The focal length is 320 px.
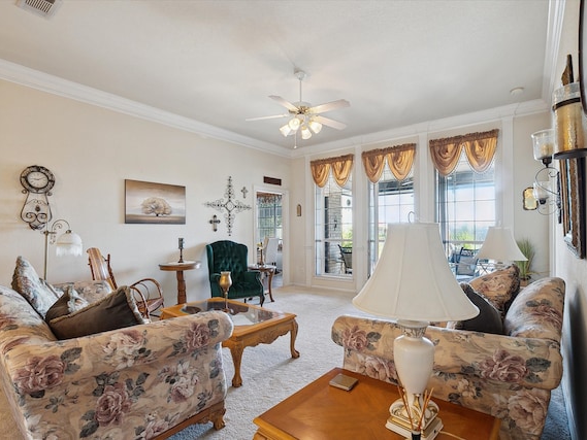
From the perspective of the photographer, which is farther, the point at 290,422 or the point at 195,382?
the point at 195,382

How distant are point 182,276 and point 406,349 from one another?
391cm

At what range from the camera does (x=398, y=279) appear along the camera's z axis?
3.30 feet

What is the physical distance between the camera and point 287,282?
676cm

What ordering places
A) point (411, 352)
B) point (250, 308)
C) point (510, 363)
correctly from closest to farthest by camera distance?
point (411, 352) < point (510, 363) < point (250, 308)

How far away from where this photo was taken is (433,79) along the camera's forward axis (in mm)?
3678

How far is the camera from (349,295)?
5.84 m

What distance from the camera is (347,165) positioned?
6.05 meters

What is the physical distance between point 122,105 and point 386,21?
342 centimetres

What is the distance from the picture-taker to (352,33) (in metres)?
2.79

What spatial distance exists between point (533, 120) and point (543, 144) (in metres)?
3.13

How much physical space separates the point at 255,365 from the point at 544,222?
425 cm

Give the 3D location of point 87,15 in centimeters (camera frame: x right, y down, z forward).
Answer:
(-168, -166, 258)

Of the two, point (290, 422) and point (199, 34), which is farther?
point (199, 34)

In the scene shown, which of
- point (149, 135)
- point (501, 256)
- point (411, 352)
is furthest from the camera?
point (149, 135)

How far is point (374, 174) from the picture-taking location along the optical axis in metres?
5.74

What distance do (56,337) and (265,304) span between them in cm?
381

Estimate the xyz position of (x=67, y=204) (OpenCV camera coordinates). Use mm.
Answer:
(-2653, -181, 3726)

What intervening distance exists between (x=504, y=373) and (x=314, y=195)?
5.47m

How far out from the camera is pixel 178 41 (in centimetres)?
292

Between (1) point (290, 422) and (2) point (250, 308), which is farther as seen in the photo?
(2) point (250, 308)

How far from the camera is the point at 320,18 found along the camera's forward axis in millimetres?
2591

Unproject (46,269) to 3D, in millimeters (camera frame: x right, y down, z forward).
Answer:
(-2756, 554, 3548)
